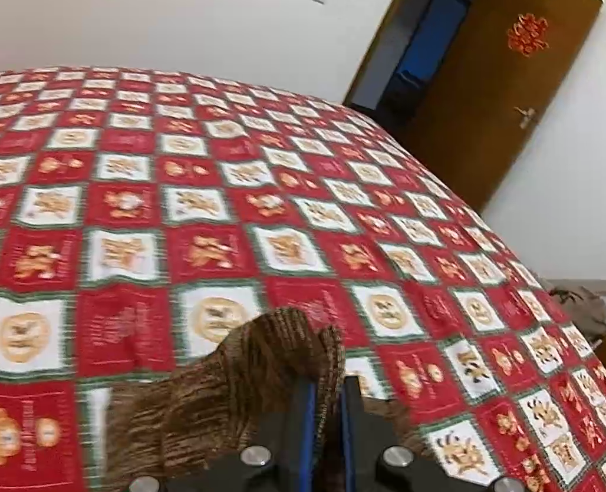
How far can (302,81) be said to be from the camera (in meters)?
2.03

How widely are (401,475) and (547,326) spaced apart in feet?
2.11

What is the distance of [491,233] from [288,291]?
24.97 inches

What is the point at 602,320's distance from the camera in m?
1.29

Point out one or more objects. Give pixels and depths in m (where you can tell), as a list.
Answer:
- open wooden door (502, 82): 2.033 m
- bedspread (218, 201): 0.478 m
- brown garment (242, 389)

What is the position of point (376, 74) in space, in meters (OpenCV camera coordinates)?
(0.811, -2.009, 3.787)

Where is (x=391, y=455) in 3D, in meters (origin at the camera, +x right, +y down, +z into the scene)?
(0.020, 0.048, 0.071)

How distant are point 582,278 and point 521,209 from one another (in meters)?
0.61

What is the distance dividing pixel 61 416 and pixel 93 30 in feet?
5.93

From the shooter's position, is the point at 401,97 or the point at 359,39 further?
the point at 401,97

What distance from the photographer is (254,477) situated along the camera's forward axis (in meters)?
0.07

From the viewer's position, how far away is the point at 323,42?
1.91 meters

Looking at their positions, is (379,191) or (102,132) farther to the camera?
(379,191)

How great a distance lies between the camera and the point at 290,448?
7.7cm

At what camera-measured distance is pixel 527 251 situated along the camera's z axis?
78.30 inches

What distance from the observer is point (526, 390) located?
386mm

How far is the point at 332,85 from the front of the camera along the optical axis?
2127 mm

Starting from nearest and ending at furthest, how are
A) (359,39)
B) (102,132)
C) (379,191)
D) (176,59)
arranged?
(102,132), (379,191), (176,59), (359,39)
